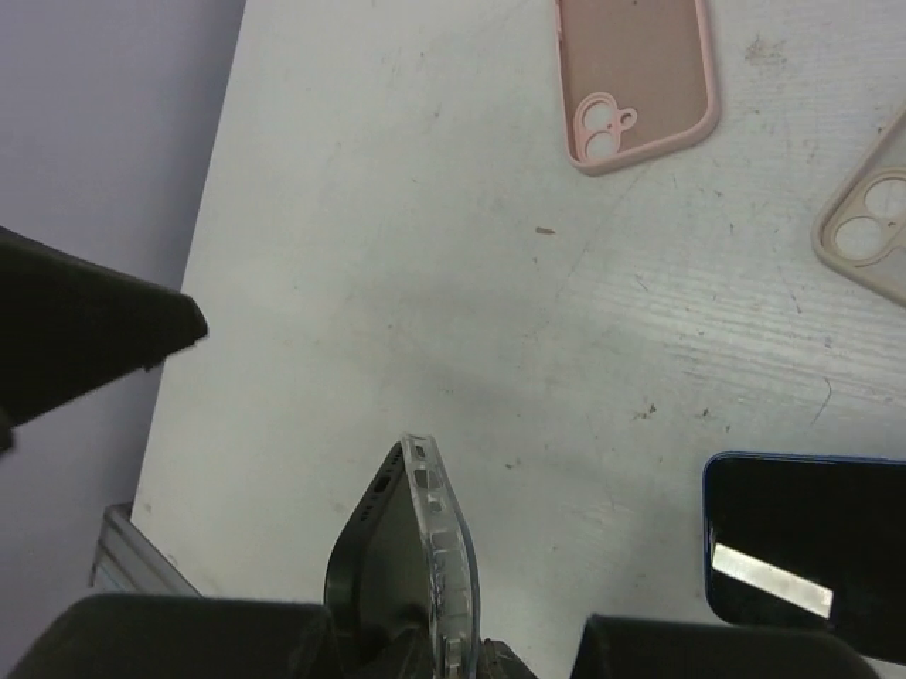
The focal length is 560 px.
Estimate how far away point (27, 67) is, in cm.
42.8
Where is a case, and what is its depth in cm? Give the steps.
Position in the image: (637, 57)
Edge pixels: (563, 89), (715, 74)
Apparent span = sqrt((715 - 563)^2 + (89 - 74)^2) = 153 px
Real span ≈ 6.5 cm
Depth = focal length * real span / apparent span = 560 * 6.5 / 153 = 23.8 cm
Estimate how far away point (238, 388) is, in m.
0.48
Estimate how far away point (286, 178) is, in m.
0.38
